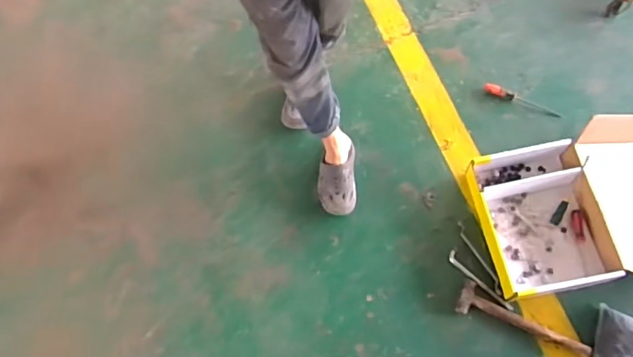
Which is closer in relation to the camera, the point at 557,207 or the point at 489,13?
the point at 557,207

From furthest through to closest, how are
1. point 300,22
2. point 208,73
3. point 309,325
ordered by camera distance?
point 208,73, point 309,325, point 300,22

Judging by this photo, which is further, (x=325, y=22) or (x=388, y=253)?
(x=388, y=253)

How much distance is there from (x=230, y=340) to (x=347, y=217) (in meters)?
0.50

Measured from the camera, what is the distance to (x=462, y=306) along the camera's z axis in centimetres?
147.3

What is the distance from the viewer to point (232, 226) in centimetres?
165.2

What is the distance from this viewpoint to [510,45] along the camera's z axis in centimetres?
191.3

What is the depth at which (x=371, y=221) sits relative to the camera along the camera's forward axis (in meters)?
1.59

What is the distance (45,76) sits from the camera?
1.89 metres

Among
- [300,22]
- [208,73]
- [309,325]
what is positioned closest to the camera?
[300,22]

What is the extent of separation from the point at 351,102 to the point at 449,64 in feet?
1.25

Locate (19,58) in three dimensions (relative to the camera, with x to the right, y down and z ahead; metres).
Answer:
(-1.069, -0.429, 1.920)

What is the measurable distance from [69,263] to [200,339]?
48.8cm

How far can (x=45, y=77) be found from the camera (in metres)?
1.89

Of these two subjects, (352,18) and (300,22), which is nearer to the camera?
(300,22)

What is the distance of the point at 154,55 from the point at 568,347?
168.3 cm

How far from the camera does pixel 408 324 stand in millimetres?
1454

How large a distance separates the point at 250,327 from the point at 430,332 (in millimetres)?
522

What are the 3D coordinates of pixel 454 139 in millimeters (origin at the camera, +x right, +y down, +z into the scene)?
(462, -127, 1683)

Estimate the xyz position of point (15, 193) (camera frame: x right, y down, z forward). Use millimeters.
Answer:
(-998, 52, 1741)

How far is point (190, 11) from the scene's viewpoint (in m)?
1.96

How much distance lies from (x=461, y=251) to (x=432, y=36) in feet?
2.58
